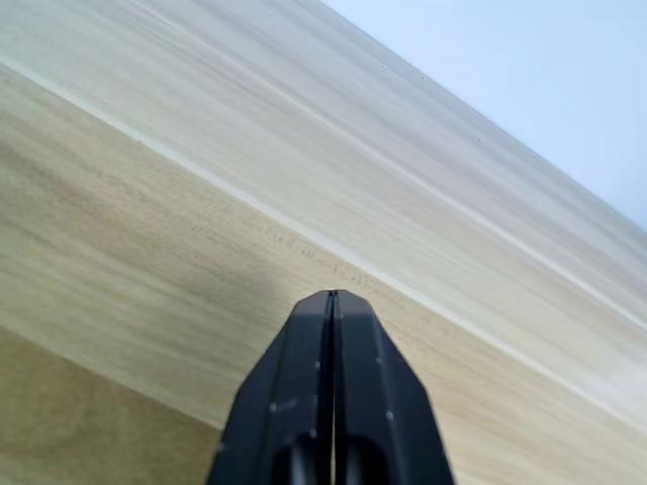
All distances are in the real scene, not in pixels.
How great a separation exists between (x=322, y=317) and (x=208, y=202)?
3.07 inches

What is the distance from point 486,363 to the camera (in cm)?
14.5

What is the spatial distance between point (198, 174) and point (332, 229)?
0.065m

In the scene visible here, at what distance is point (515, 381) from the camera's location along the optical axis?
0.146m

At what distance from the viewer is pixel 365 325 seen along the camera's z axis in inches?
2.88

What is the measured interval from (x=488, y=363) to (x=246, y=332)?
0.116m

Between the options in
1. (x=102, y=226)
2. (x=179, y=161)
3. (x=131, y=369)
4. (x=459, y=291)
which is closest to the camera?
(x=131, y=369)

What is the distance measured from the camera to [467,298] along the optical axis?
0.171 meters

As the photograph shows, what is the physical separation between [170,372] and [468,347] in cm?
12.8

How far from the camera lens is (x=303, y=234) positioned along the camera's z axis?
0.461 feet

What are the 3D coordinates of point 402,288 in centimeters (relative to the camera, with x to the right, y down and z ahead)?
(3.8, 1.3, 15.2)

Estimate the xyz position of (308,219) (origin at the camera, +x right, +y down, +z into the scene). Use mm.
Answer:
(-9, -21, 149)

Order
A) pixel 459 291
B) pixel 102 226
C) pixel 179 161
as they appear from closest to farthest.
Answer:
pixel 102 226
pixel 179 161
pixel 459 291

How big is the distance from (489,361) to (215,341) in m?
0.126

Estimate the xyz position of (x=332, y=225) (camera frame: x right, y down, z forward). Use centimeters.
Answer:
(0.2, -1.9, 15.4)

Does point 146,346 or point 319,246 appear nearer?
point 146,346

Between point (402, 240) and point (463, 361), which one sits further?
point (402, 240)

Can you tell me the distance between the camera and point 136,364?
84mm

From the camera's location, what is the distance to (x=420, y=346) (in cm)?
13.3

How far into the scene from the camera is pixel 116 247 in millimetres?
100

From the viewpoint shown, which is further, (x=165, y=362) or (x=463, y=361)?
(x=463, y=361)

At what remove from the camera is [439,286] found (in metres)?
0.165

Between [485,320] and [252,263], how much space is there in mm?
128
